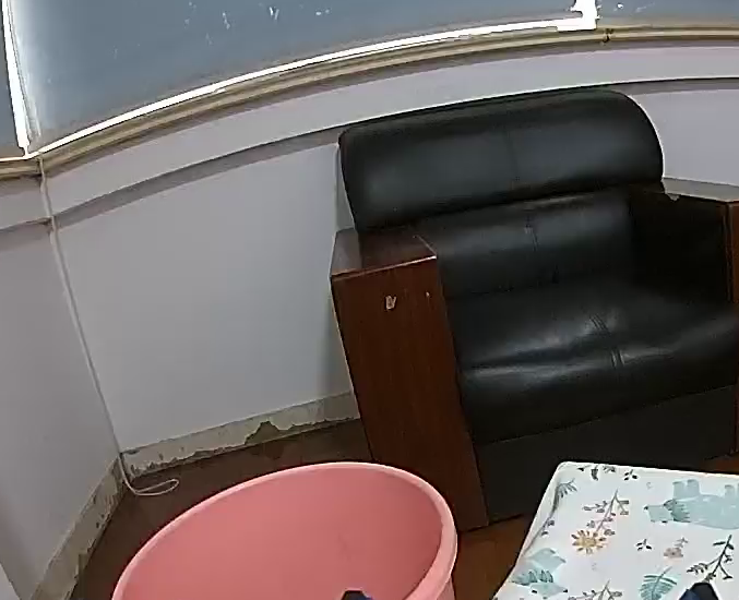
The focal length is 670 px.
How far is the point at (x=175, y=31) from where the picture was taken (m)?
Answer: 1.699 m
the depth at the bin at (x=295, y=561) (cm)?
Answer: 49.0 cm
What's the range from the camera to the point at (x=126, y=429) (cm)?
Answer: 195.7 cm
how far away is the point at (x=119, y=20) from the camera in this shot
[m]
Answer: 1.677 m
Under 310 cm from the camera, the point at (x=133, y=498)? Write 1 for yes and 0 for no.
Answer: 1
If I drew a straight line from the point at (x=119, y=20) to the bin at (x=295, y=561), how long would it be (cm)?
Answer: 168.1 cm
